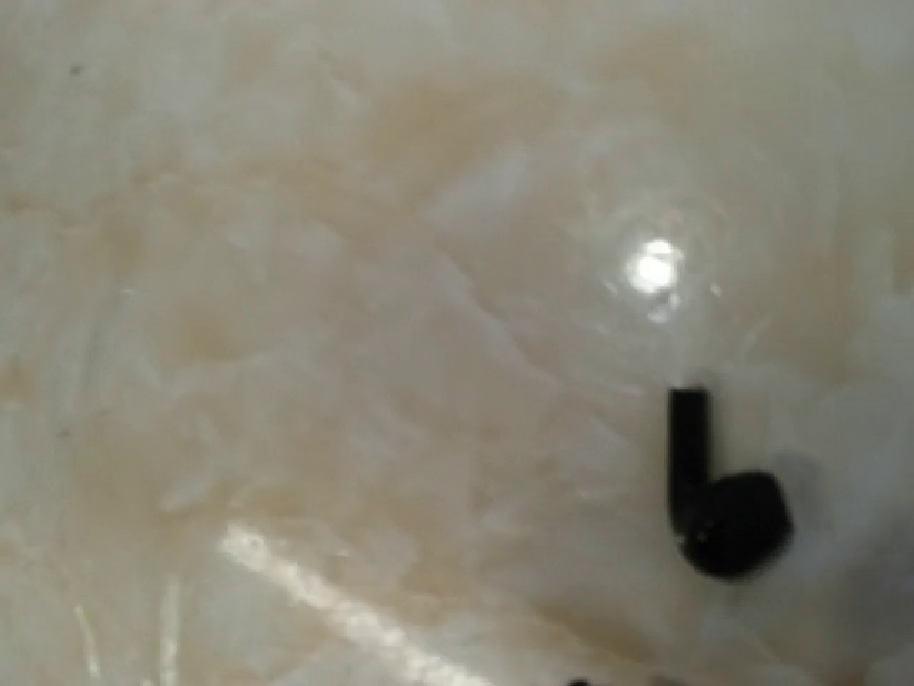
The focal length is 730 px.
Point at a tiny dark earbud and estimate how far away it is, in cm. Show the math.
Pixel: (731, 522)
Endpoints: (691, 388), (746, 573)
Apparent size = sqrt((746 - 691)^2 + (573 - 388)^2) = 193 px
Physical size ≈ 3.1 cm
Depth = focal length * physical size / apparent size = 730 * 3.1 / 193 = 11.7 cm
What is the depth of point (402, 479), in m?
0.140
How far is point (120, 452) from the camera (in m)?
0.176
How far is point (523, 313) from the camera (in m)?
0.133
